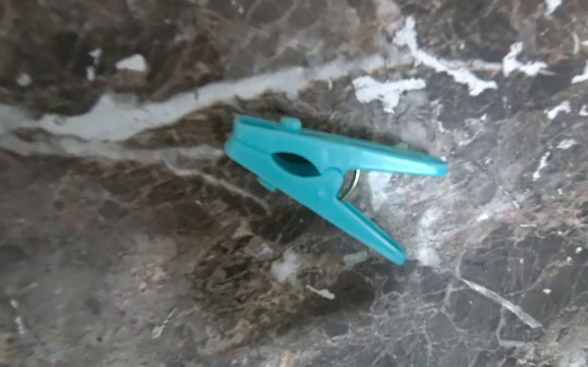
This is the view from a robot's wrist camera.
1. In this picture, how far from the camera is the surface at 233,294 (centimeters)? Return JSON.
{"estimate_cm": 11.8}
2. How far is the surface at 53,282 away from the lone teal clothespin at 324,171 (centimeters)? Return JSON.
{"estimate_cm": 7.0}
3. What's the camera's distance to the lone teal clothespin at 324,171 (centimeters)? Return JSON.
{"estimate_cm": 9.7}
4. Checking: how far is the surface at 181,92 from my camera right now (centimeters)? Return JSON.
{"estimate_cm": 10.2}
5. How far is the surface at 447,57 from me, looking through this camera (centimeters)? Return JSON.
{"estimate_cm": 10.4}
